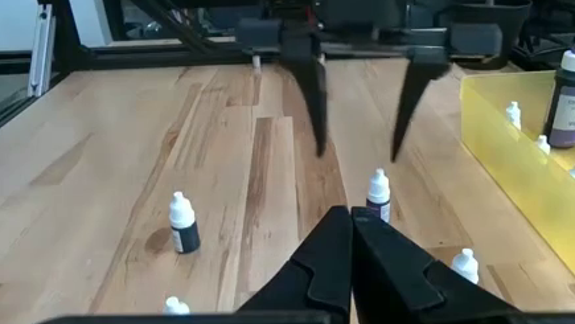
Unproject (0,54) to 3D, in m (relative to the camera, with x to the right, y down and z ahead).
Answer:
(-0.477, -0.179, 0.729)

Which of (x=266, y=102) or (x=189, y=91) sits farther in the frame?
(x=189, y=91)

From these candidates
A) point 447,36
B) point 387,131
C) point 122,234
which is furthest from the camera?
point 387,131

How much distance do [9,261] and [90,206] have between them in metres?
0.074

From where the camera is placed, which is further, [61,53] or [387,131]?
[61,53]

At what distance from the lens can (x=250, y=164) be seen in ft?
1.437

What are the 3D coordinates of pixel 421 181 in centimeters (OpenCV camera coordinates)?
(12.4, 1.8, 39.4)

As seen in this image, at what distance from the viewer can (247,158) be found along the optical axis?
0.449m

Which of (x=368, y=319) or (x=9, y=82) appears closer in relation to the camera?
(x=368, y=319)

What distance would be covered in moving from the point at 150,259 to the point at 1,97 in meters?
0.460

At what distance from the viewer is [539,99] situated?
17.83 inches

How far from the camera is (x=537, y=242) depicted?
317mm

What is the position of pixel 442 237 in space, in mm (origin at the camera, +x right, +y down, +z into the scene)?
(119, 58, 327)

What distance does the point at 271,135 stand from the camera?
0.491 m

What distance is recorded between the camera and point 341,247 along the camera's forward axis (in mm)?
80

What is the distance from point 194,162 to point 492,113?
291 millimetres

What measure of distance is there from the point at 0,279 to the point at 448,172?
0.377 metres

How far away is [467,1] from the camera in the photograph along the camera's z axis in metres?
0.680

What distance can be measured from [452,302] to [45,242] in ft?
1.194

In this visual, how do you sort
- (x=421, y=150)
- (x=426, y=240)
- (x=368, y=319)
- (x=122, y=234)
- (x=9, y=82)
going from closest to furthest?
1. (x=368, y=319)
2. (x=426, y=240)
3. (x=122, y=234)
4. (x=421, y=150)
5. (x=9, y=82)

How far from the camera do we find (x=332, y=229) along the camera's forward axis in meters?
0.090

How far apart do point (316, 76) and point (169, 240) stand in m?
0.172

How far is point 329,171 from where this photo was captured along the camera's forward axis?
0.419m
